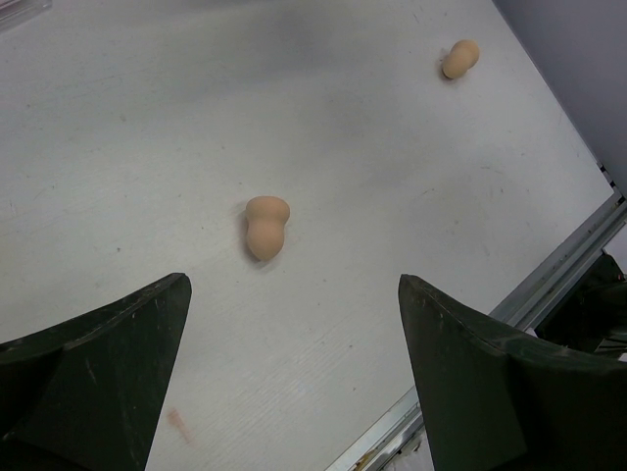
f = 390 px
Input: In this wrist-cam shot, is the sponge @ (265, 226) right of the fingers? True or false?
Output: False.
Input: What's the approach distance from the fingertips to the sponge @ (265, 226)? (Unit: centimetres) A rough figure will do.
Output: 13 cm.
